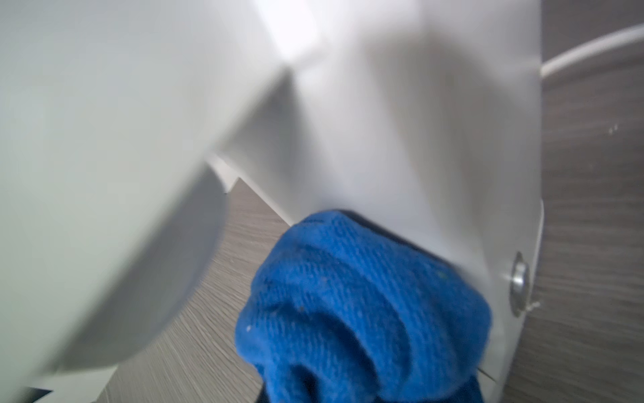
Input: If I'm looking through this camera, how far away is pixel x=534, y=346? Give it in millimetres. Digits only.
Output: 107
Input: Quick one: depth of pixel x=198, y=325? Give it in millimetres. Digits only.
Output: 277
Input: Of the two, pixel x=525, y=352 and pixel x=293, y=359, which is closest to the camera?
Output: pixel x=293, y=359
